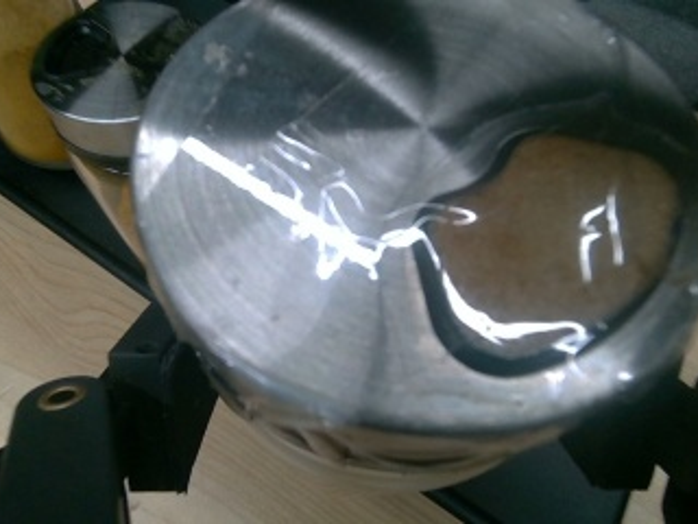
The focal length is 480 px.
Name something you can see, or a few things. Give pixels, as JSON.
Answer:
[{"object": "silver-lidded jar", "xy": [428, 230]}]

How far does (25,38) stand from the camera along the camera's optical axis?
221mm

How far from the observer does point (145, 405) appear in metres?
0.07

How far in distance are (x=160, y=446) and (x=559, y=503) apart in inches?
7.95

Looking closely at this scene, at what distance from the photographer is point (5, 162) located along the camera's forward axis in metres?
0.28

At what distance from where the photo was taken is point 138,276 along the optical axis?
0.24 meters

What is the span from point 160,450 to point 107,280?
0.20 metres

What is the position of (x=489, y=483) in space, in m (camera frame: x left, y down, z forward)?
(-0.062, 0.098, 0.213)

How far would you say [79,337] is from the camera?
0.23m

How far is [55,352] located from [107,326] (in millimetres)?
27

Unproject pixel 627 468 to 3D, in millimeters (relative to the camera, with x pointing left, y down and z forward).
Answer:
(-43, 32, 75)

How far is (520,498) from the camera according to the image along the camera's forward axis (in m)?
0.21

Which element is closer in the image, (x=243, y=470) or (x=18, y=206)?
(x=243, y=470)

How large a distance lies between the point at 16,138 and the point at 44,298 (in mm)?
98

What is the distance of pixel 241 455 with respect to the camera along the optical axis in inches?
8.18

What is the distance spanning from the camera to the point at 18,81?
23.3cm
